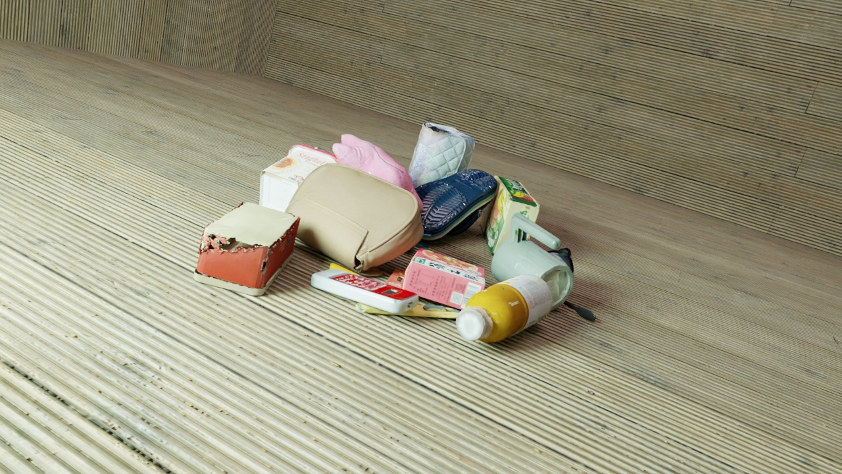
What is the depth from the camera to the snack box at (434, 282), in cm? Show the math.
Opposite edges: (408, 263), (484, 288)
Real span across the view: about 11.1 cm
Span in pixels = sqrt((484 - 408)^2 + (288 - 263)^2) = 80 px
Focal length: about 600 px
Depth = focal length * real span / span in pixels = 600 * 11.1 / 80 = 83.2 cm
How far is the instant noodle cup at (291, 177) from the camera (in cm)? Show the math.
Opposite edges: (259, 204), (319, 149)
Real span across the view: about 13.9 cm
Span in pixels = sqrt((319 - 259)^2 + (204 - 149)^2) = 81 px
Depth = focal length * real span / span in pixels = 600 * 13.9 / 81 = 103.0 cm
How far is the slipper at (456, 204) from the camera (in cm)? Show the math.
Opposite edges: (421, 213), (497, 187)
Real span across the view: about 15.5 cm
Span in pixels = sqrt((497 - 421)^2 + (213 - 187)^2) = 80 px
Depth = focal length * real span / span in pixels = 600 * 15.5 / 80 = 116.2 cm
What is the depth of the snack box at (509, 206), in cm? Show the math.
Opposite edges: (512, 179), (491, 254)
Real span across the view: about 15.6 cm
Span in pixels = sqrt((512 - 491)^2 + (254 - 179)^2) = 78 px
Depth = focal length * real span / span in pixels = 600 * 15.6 / 78 = 120.0 cm
